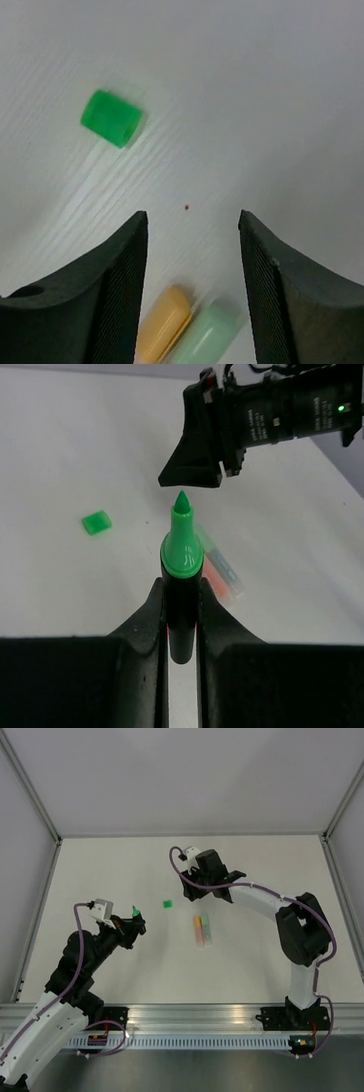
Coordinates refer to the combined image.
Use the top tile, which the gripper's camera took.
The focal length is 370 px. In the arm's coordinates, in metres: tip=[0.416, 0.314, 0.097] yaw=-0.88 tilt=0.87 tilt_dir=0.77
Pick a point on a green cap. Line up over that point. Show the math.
Green cap: pixel (111, 118)
Where the gripper would land: (205, 204)
Error right in the image ≈ -0.055 m
Error up in the image ≈ 0.052 m
Image right, in the arm's axes = (cos(yaw), sin(yaw)) = (cos(-0.88), sin(-0.88)) = (0.637, -0.771)
Image up, in the arm's axes = (-sin(yaw), cos(yaw)) = (0.771, 0.637)
Move = error right × image right + error up × image up = -0.055 × (0.637, -0.771) + 0.052 × (0.771, 0.637) = (0.005, 0.076) m
New position = tip + move = (0.416, 0.314) + (0.005, 0.076) = (0.421, 0.390) m
Length of the move = √(0.005² + 0.076²) = 0.076 m
Lined up already (within 0.02 m)? 0.076 ≥ 0.02, so no
